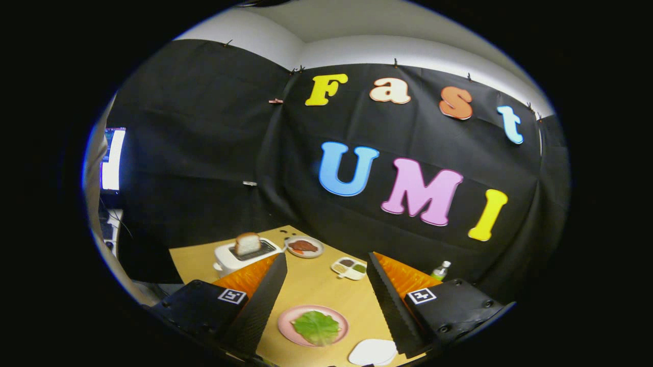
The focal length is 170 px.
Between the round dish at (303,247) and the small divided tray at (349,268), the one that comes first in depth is the small divided tray.
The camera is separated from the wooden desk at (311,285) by 52 cm.
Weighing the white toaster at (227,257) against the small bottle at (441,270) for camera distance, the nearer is the white toaster.
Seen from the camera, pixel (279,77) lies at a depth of 96 cm.
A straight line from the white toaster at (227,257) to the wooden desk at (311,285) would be 33 cm long.
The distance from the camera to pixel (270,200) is 110 cm.
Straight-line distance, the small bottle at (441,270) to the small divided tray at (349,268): 40 cm.
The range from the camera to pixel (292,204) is 106 cm.
